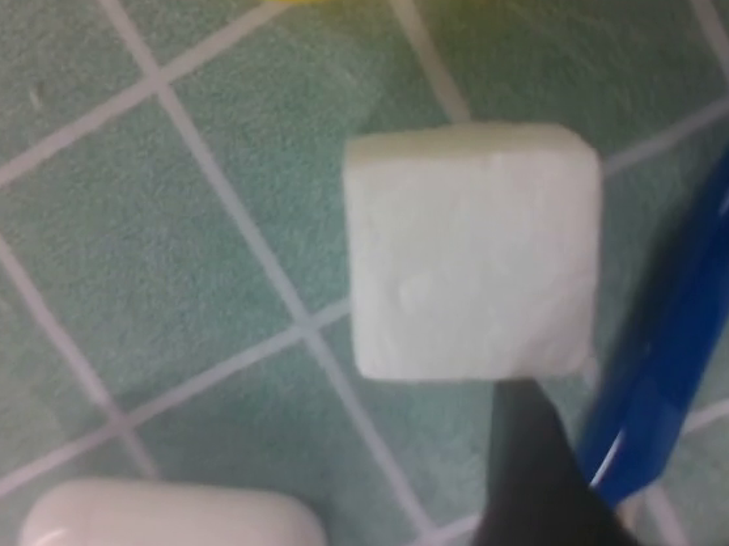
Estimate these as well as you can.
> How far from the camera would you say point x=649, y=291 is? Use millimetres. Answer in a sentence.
From the lens, point x=649, y=291 is about 167 mm away.
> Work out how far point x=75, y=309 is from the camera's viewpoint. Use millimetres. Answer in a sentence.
From the lens, point x=75, y=309 is about 156 mm away.
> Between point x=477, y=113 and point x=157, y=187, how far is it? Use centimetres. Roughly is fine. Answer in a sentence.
Between point x=157, y=187 and point x=477, y=113, the distance is 6 cm.
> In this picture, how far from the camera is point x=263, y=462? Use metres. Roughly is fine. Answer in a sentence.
Along the camera's viewing axis, point x=263, y=462 is 0.17 m out.
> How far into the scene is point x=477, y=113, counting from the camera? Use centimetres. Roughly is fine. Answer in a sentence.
The estimated depth of point x=477, y=113 from the camera is 16 cm.
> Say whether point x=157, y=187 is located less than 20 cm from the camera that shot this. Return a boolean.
True
